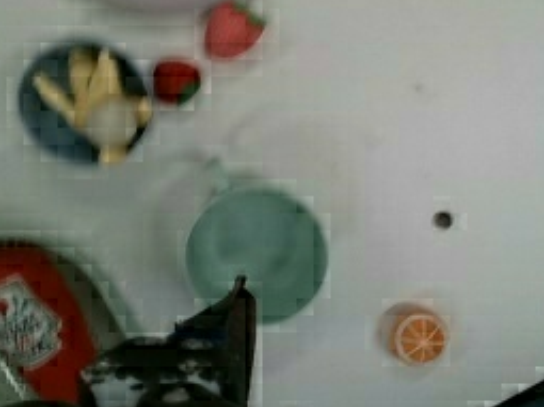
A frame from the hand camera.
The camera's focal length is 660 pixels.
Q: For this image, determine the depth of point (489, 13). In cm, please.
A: around 55.5 centimeters
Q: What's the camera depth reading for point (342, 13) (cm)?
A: around 55.6 centimeters
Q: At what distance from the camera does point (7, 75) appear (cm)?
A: around 52.4 centimeters
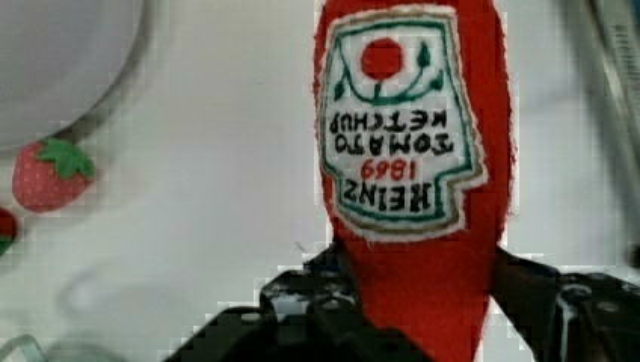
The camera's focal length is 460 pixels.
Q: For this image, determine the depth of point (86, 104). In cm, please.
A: around 34.3 centimeters
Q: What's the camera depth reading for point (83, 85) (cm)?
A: around 34.6 centimeters
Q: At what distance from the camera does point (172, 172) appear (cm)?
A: around 33.6 centimeters
